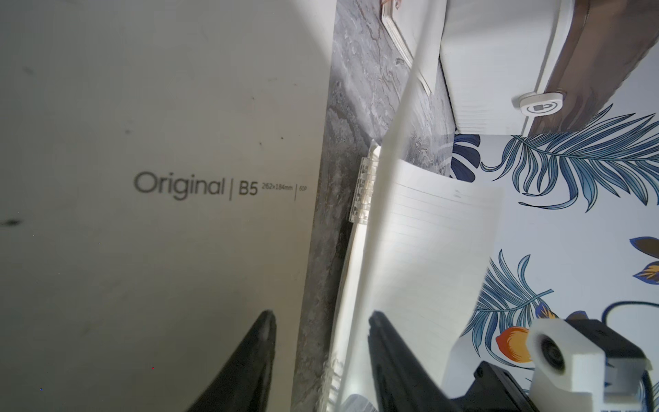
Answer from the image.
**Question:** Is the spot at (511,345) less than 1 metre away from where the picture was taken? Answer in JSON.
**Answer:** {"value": true}

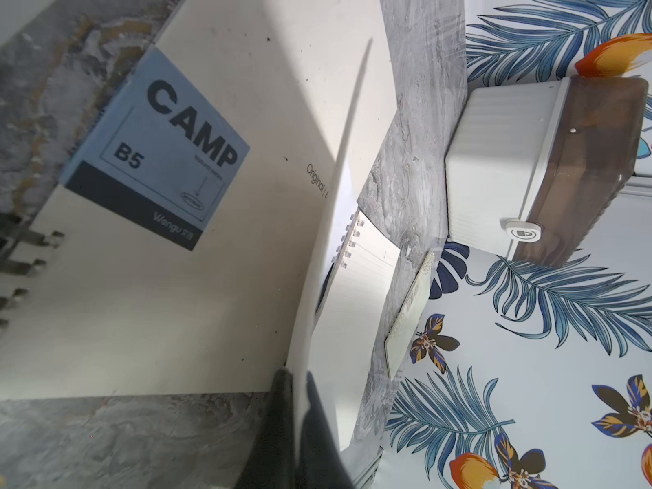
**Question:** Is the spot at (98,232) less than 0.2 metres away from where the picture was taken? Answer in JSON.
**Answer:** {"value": true}

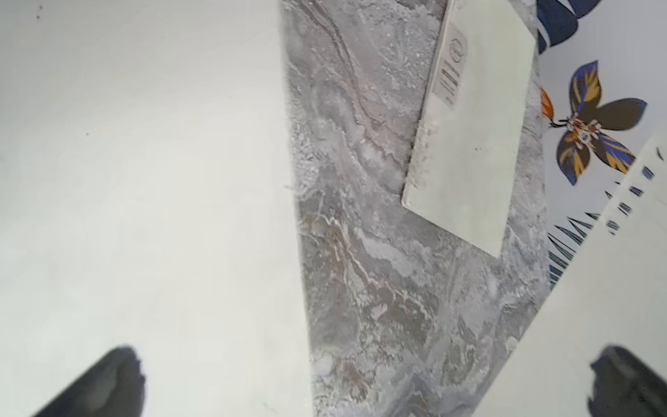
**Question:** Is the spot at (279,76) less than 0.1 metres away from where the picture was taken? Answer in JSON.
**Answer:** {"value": false}

